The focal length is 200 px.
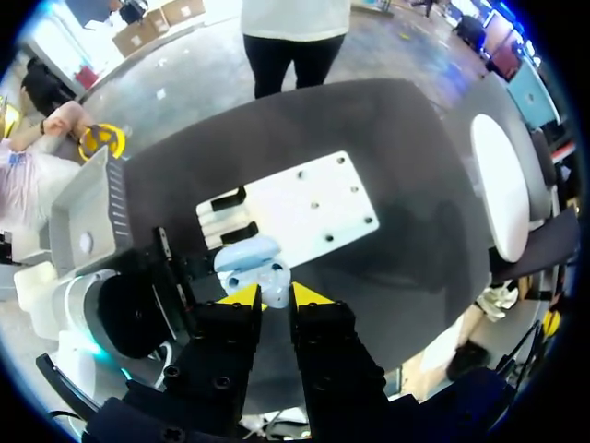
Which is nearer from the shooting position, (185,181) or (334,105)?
(185,181)

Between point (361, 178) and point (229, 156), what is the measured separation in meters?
0.253

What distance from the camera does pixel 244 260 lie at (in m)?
0.128

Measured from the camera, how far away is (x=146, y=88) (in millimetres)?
1245

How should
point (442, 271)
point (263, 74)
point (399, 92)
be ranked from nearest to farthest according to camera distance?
point (442, 271)
point (399, 92)
point (263, 74)

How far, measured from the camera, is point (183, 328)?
13.1 cm

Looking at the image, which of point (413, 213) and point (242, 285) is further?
point (413, 213)

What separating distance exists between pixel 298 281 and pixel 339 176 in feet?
0.645

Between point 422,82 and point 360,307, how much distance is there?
87.88 inches

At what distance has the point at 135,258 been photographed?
31.2cm

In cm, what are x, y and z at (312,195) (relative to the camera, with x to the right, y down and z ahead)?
(5.0, -3.5, 33.0)

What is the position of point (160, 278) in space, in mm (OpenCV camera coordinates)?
(-106, 54, 138)

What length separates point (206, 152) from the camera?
349mm

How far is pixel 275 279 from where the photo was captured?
0.131 metres

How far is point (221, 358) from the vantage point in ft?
0.217

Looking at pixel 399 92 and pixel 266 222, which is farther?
pixel 399 92

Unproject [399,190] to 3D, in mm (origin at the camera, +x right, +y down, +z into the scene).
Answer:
(231, -50, 338)

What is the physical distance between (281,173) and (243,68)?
149.2 centimetres

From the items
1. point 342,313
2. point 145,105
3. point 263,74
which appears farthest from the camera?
point 145,105

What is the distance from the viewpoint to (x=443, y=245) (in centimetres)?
31.9

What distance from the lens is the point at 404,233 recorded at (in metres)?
0.325

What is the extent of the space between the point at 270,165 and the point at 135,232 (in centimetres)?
31.0

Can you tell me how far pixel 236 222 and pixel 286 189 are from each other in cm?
10.1
